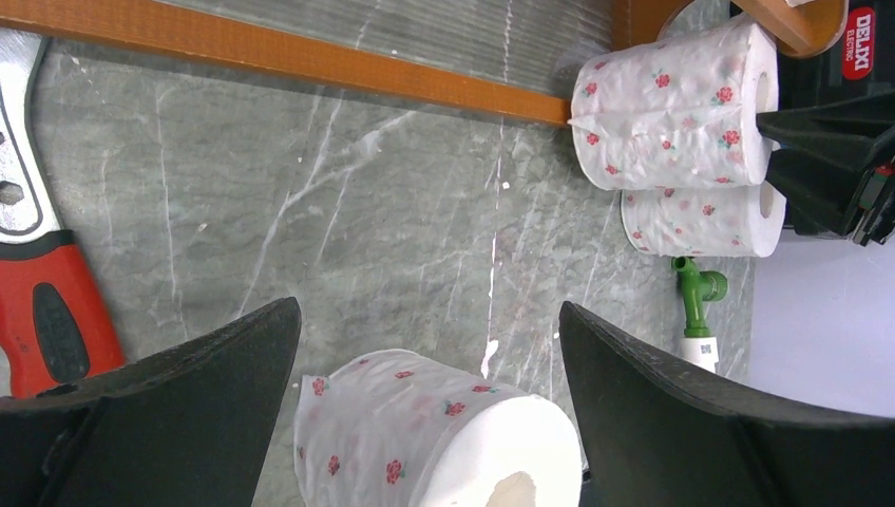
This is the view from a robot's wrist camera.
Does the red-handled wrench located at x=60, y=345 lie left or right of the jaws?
left

